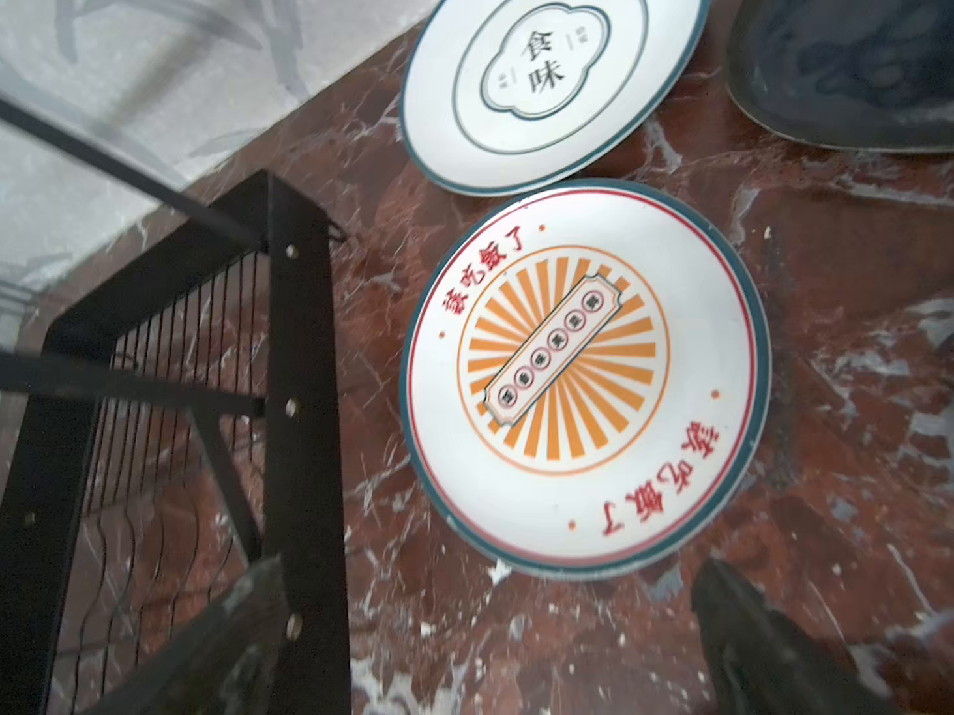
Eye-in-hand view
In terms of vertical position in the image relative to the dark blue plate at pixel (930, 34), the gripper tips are further down.
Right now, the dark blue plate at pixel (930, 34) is 26.3 centimetres from the gripper tips.
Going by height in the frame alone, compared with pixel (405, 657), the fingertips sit higher.
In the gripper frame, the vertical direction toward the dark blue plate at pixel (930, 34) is up.
